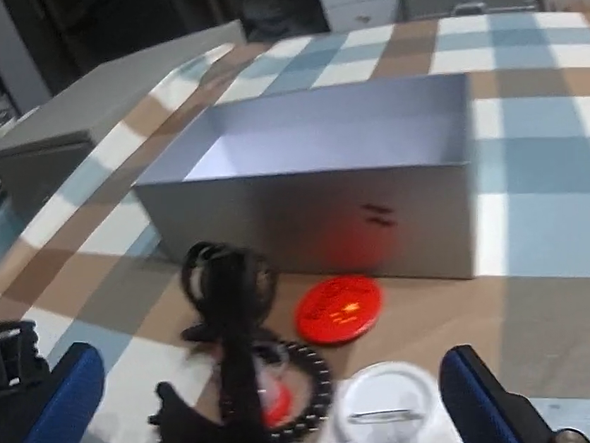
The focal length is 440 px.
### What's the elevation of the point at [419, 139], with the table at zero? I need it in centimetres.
About 2.2 centimeters.

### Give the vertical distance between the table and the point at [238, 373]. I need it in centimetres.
About 4.0 centimeters.

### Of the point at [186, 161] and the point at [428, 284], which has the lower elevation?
The point at [428, 284].

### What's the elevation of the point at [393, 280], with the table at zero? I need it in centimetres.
About 0.0 centimeters.

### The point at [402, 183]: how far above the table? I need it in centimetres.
About 5.7 centimeters.

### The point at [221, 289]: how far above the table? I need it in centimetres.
About 4.8 centimeters.

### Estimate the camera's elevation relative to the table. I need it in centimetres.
About 15.9 centimeters.

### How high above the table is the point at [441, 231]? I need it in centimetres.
About 3.2 centimeters.

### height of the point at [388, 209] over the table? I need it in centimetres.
About 4.4 centimeters.

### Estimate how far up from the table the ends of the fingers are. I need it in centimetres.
About 5.6 centimeters.

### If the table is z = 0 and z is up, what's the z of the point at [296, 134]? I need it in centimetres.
About 3.2 centimeters.

